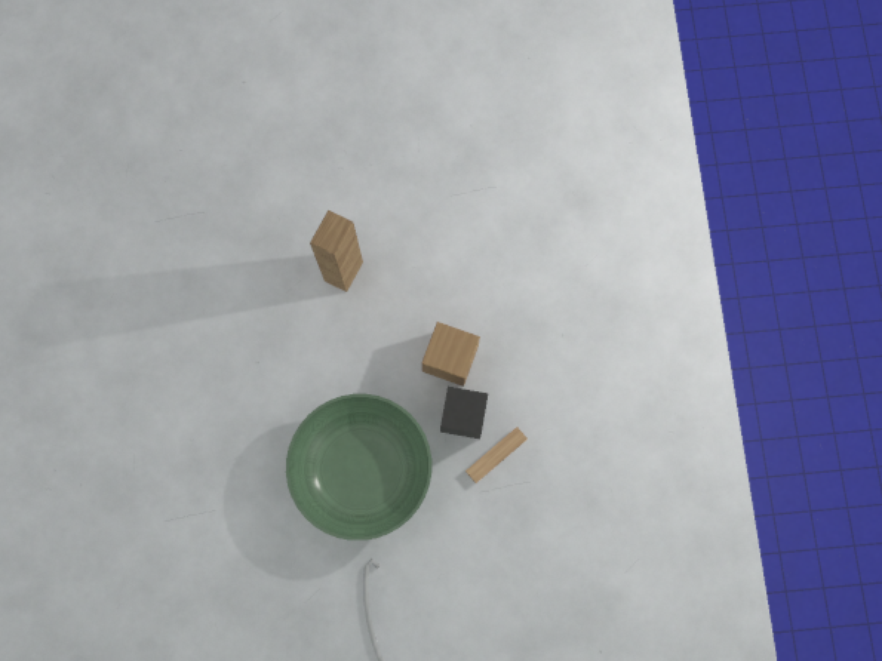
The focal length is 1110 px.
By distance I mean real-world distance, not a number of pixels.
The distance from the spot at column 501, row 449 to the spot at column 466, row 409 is 5 centimeters.
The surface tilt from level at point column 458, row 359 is 0°.
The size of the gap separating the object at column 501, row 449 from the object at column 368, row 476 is 4 centimeters.
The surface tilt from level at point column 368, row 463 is 0°.
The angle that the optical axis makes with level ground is 77°.
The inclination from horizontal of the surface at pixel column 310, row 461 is 40°.
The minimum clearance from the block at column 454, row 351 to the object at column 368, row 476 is 4 centimeters.
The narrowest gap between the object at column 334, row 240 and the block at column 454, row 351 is 9 centimeters.
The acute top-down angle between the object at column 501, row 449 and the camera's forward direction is 50°.
